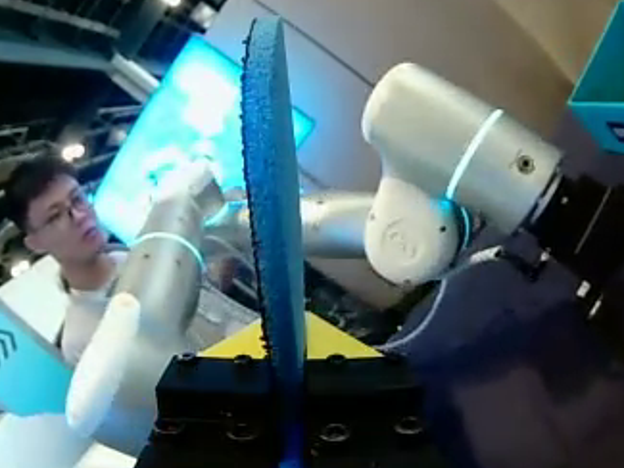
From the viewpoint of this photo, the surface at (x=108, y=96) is 22 ft away.
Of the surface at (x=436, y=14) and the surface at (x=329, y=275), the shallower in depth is the surface at (x=436, y=14).
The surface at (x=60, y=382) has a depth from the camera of 6 ft.
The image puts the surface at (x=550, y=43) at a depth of 5 ft.
